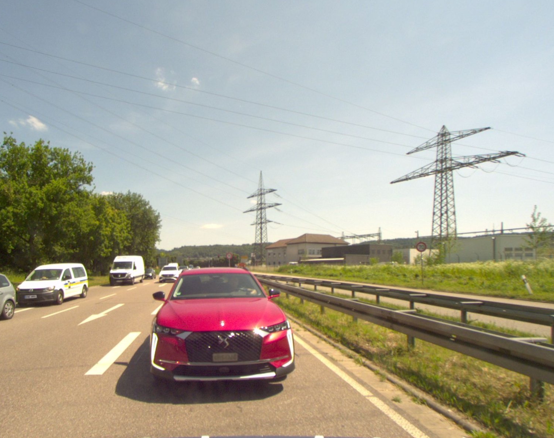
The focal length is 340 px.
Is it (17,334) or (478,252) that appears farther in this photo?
(478,252)

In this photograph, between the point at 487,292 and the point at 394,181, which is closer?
the point at 487,292

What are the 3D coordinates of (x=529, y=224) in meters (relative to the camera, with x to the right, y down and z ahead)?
(19.05, 0.84, 31.71)

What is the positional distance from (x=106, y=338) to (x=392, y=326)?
593 centimetres

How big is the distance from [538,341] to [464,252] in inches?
1481

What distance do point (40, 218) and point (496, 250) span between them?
41297 millimetres

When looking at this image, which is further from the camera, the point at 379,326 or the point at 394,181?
the point at 394,181

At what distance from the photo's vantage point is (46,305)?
42.7 feet

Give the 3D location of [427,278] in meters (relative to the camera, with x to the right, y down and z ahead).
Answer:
(12.05, 5.26, 31.39)

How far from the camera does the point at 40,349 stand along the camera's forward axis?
5.86 m

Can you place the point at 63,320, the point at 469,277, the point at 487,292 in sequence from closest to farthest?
1. the point at 63,320
2. the point at 487,292
3. the point at 469,277

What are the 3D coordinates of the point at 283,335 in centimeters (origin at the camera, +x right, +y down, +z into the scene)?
(4, 138, 395)

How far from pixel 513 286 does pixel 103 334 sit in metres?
21.7

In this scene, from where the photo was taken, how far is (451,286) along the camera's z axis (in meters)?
24.9

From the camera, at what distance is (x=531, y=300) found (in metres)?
18.6

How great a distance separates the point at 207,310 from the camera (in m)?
4.65

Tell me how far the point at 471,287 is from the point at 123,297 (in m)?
21.3

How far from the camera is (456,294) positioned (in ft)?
74.4

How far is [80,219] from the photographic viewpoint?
20.0 m

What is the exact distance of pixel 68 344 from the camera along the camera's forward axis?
6364mm

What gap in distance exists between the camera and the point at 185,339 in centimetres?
356

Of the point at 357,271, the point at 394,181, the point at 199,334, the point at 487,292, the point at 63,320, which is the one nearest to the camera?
the point at 199,334

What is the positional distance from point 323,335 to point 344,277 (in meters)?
34.8
